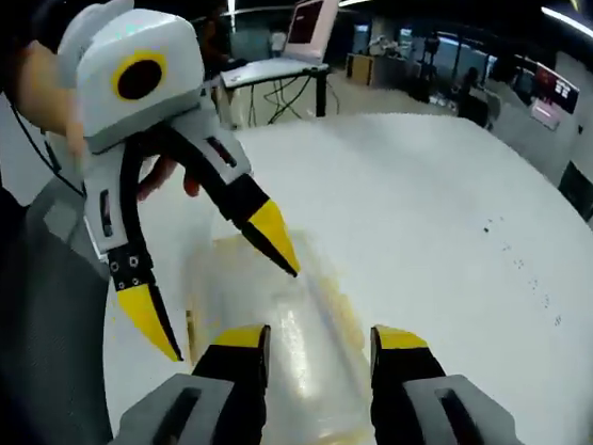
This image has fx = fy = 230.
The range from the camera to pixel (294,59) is 597 mm.
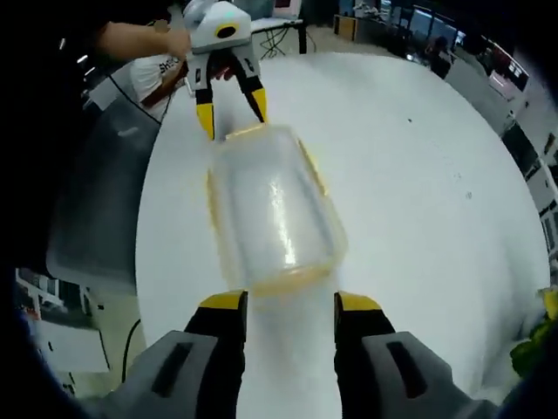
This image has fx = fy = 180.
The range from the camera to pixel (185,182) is 281 mm.
